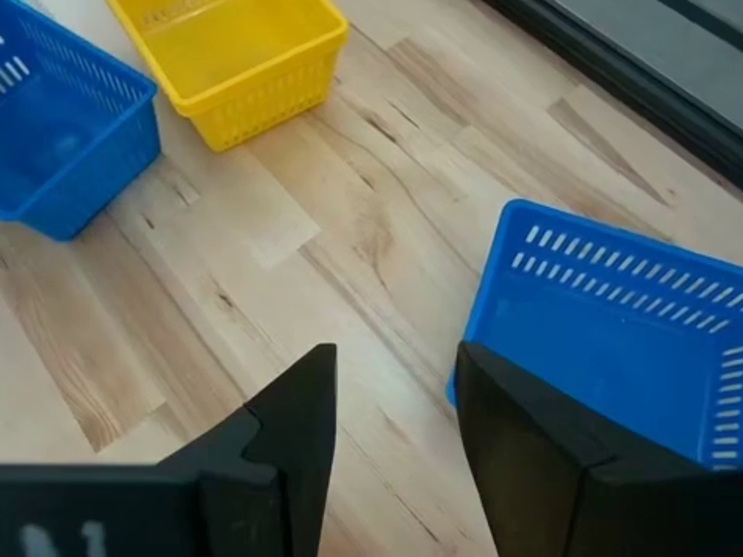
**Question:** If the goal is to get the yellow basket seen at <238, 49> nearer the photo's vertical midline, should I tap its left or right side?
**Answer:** left

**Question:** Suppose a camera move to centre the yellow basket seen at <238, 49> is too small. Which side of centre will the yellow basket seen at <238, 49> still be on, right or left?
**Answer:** left

